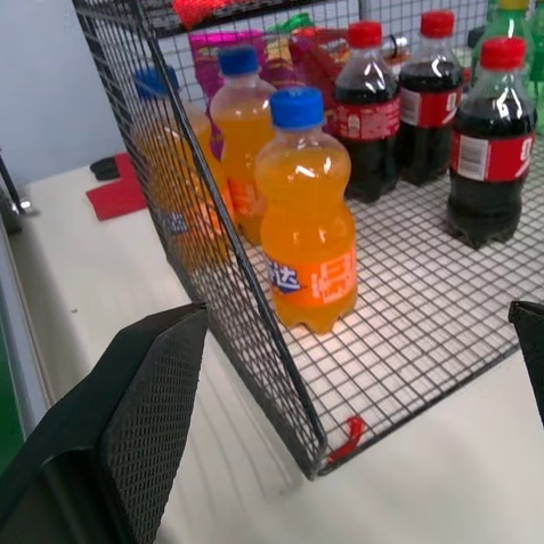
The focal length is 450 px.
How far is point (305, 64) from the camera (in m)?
0.506
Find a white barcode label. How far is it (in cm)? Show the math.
Pixel: (475, 149)
Endpoints: (470, 178), (475, 140)
Size in pixels = sqrt((475 - 470)**2 + (178 - 140)**2) = 38 px
True size ~ 2.8 cm
Depth = focal length * true size / size in pixels = 450 * 2.8 / 38 = 33.2 cm
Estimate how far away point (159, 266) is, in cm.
39.0
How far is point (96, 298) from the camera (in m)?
0.364
